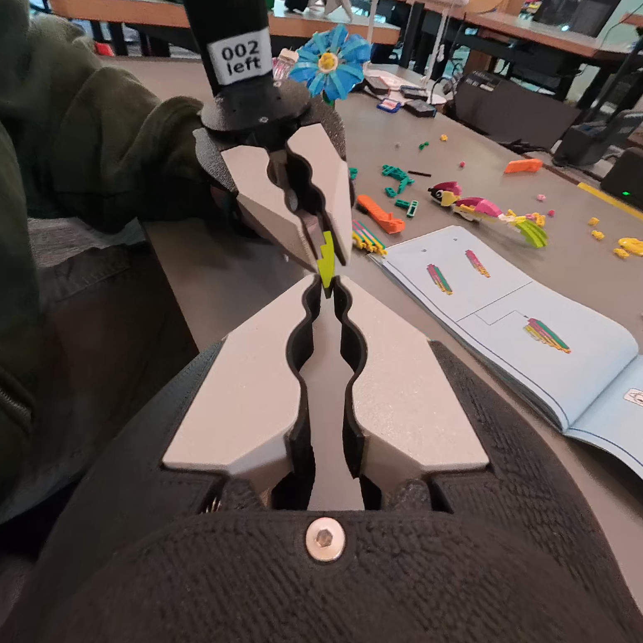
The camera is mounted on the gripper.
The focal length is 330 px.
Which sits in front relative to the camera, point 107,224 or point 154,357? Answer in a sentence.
Between point 107,224 and point 154,357, the lens is nearest to point 107,224.
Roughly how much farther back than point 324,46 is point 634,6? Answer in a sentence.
The camera's distance to point 634,6 is greater than its distance to point 324,46 by 2093 mm.
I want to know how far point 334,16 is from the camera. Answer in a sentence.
Along the camera's viewing axis, point 334,16 is 791 mm out.
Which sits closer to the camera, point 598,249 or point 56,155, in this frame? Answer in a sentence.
From the camera's viewpoint, the closer of point 598,249 and point 56,155 is point 56,155.
